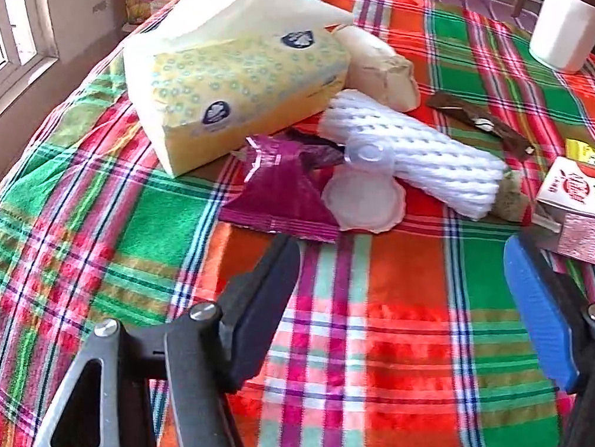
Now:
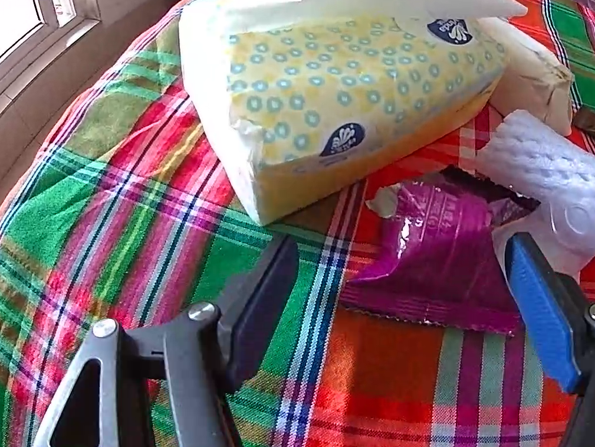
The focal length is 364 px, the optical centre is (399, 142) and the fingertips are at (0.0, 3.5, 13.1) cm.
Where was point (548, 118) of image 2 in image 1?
[389, 97]
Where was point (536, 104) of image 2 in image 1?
[379, 87]
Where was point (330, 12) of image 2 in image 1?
[214, 36]
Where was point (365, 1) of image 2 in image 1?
[237, 26]
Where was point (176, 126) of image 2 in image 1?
[124, 122]
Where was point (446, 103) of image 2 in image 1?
[293, 88]
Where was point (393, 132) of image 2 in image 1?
[254, 109]
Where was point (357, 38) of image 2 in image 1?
[232, 51]
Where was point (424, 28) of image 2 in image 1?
[278, 40]
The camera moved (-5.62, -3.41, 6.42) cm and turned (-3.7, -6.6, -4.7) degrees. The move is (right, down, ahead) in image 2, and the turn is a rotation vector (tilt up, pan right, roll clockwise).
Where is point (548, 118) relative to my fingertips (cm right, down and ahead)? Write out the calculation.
In image 1: (389, 97)
Lens distortion: too large to triangulate
Depth ~ 18.5 cm
Right of the camera ~ 8.0 cm
Down from the camera ~ -1.3 cm
From the fingertips = (right, down, depth) - fingertips = (8.0, -1.3, 18.5) - (0.0, 3.5, 13.1) = (8.0, -4.8, 5.4) cm
Between the fingers? no
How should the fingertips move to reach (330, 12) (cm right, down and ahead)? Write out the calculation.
In image 1: (214, 36)
Lens distortion: too large to triangulate
Depth ~ 13.7 cm
Right of the camera ~ -2.8 cm
Down from the camera ~ -5.2 cm
From the fingertips = (right, down, depth) - fingertips = (-2.8, -5.2, 13.7) - (0.0, 3.5, 13.1) = (-2.8, -8.7, 0.6) cm
Between the fingers? no
